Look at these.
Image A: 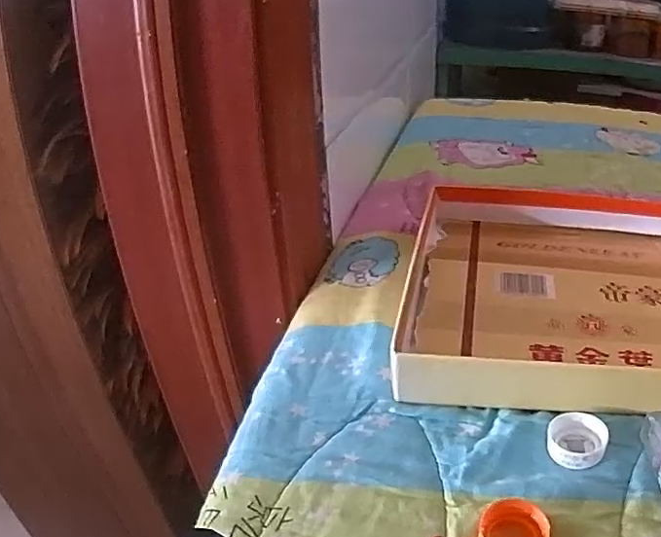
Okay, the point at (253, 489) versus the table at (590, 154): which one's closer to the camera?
The point at (253, 489)
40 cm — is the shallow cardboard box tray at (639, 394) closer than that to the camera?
Yep
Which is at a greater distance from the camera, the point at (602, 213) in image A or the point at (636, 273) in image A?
The point at (602, 213) in image A
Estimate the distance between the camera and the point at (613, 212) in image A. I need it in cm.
About 45.7 cm
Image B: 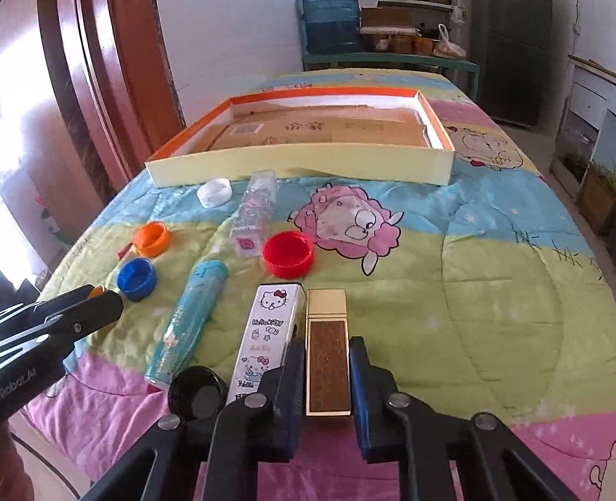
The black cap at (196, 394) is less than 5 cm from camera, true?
Nope
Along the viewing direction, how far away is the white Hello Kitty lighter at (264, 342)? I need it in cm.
About 12.6 cm
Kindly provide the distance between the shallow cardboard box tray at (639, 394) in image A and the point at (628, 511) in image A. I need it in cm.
About 6.9 cm
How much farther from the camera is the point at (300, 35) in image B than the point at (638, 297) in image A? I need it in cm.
65.3 cm
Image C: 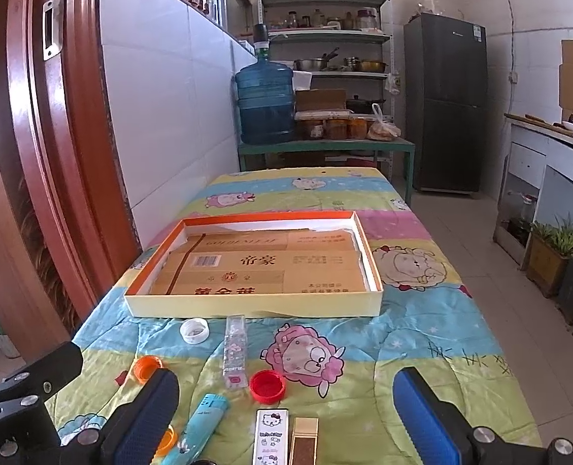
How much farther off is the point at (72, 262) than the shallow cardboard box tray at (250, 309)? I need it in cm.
About 10.2 cm
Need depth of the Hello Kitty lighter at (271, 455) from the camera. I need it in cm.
About 17.7 cm
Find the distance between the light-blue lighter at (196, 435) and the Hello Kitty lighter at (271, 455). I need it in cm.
About 6.2 cm
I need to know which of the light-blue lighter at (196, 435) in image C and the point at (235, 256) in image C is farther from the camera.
The point at (235, 256) in image C
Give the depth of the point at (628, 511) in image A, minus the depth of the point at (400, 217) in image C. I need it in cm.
-34.0 cm
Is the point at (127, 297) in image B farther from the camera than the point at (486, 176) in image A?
Nope
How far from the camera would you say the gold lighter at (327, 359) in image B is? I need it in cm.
About 10.8 cm
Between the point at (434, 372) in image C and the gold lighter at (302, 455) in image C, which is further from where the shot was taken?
The point at (434, 372) in image C
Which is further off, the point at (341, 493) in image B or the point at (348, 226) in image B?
The point at (348, 226) in image B
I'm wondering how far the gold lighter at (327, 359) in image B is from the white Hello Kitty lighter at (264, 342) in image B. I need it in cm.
About 3.3 cm
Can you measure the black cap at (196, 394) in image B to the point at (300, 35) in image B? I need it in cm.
About 138.4 cm
